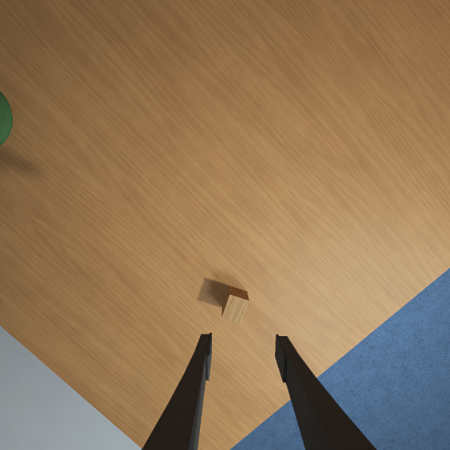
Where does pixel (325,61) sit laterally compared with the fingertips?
Right 11.8cm

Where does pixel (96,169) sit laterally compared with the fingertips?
Left 19.3cm

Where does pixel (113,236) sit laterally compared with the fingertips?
Left 17.4cm

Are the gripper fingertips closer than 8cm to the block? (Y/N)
N

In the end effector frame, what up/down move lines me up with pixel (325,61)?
Up 26.7cm

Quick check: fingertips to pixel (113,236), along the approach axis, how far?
18.7cm

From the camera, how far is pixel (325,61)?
27.7cm

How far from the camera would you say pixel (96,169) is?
29.6cm

